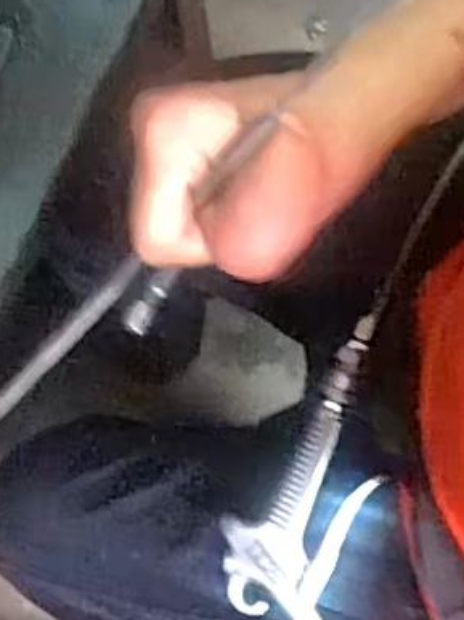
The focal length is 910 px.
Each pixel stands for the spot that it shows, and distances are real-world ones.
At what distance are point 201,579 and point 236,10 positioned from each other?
2.525 feet

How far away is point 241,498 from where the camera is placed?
54.5 centimetres

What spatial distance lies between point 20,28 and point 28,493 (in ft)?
0.976

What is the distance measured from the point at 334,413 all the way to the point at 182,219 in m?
0.252

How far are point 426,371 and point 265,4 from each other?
765 millimetres

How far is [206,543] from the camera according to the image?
54.6 centimetres

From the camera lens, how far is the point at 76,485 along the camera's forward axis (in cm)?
58.3

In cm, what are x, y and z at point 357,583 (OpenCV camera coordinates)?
(6.9, 15.4, 52.2)

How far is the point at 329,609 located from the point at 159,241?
0.981 feet

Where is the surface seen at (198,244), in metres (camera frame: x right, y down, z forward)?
(-0.012, -0.022, 0.307)

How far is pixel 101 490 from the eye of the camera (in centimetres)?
57.7

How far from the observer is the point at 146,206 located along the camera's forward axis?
0.305 metres

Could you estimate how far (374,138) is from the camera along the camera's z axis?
325 millimetres

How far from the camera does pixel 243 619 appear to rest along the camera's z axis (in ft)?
1.764

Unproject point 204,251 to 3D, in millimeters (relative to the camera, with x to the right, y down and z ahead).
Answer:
(-10, -20, 307)

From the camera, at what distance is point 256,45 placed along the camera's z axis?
114.7 cm

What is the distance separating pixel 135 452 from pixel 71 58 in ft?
0.810

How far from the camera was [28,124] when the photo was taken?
1.544ft
